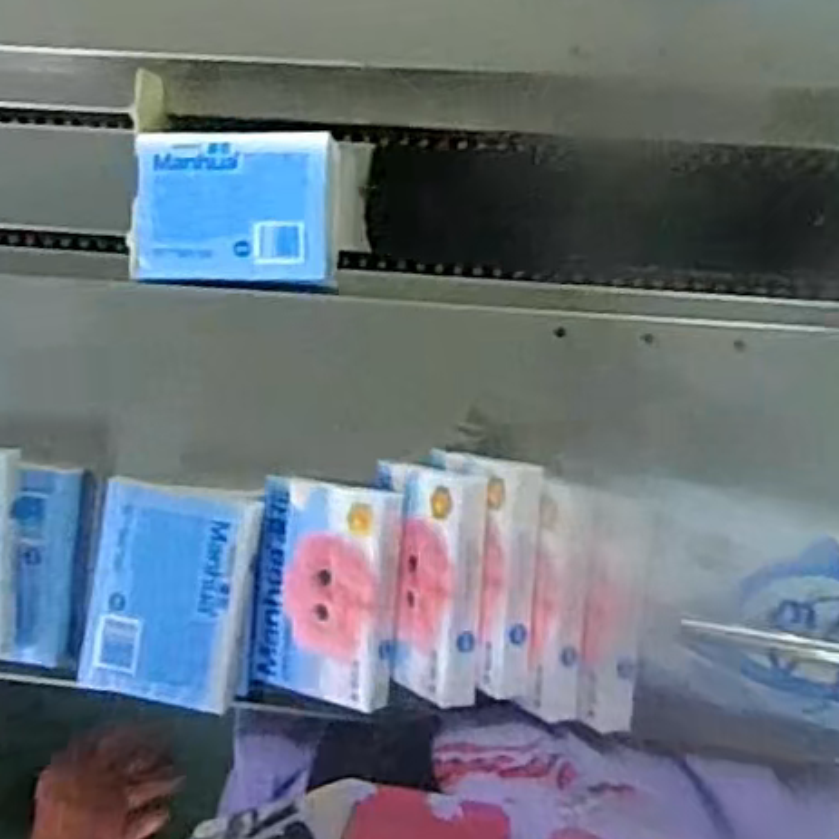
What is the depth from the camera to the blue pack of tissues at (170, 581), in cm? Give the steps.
Opposite edges: (183, 486), (155, 703)
True span across the view ≈ 12.4 cm
Span in the image = √((183 - 155)² + (703 - 486)²) = 219 px
Focal length ≈ 1050 px
Distance from the camera = focal length × true span / span in the image = 1050 × 12.4 / 219 = 59.5 cm
